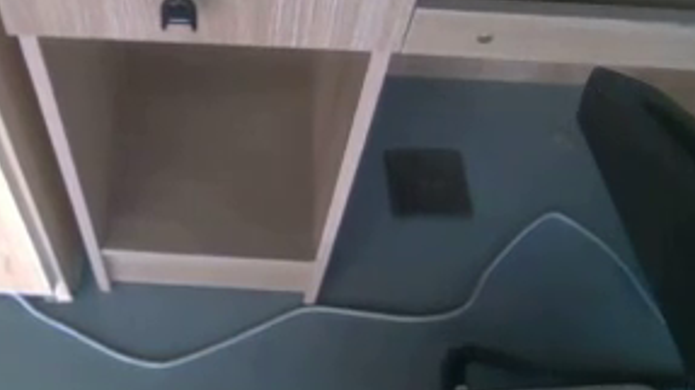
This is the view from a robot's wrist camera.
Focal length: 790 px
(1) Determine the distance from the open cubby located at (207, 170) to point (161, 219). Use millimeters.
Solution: 89mm.
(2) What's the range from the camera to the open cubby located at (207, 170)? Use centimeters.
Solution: 101.3cm.
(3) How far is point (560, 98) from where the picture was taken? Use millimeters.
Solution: 1306mm.
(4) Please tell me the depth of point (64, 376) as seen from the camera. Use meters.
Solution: 0.983m.
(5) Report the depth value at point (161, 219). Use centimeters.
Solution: 97.4cm.
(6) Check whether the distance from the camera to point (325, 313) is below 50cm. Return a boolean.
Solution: False
